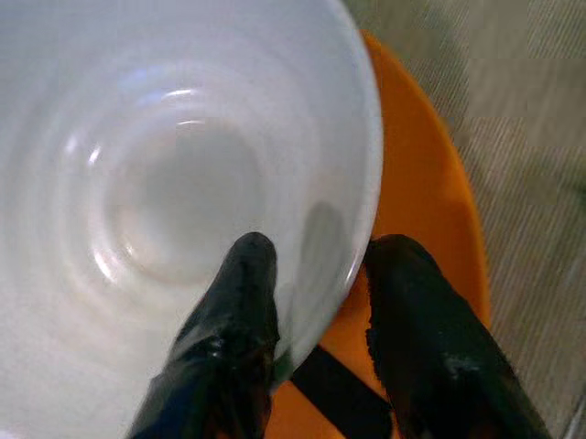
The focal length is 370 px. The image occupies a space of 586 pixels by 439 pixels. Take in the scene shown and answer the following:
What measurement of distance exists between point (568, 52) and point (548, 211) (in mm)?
63

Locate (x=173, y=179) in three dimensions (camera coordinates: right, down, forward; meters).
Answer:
(-0.048, -0.014, 0.147)

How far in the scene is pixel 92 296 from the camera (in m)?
0.141

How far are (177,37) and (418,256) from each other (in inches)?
4.72

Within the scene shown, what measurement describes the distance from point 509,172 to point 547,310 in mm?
47

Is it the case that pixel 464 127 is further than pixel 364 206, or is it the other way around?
pixel 464 127

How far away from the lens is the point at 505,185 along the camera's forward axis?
127 millimetres

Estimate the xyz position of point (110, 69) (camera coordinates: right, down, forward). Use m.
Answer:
(-0.072, -0.058, 0.146)

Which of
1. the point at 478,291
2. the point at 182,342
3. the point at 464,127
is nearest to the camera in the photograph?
the point at 182,342

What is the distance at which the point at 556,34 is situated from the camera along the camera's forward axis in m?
0.139

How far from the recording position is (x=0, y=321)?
5.13 inches

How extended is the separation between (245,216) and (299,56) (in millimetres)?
58

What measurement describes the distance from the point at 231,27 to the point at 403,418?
5.04 inches

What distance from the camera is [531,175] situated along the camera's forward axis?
0.411ft

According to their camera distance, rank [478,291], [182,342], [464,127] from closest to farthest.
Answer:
[182,342] < [478,291] < [464,127]

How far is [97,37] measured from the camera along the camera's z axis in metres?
0.141

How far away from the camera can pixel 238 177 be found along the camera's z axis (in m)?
0.140

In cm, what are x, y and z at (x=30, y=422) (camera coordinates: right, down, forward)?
(-7.8, 6.1, 11.0)

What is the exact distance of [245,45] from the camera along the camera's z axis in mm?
131

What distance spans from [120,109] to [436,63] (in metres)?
0.131

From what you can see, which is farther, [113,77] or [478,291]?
[113,77]

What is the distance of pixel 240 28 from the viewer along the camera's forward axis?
12.9cm
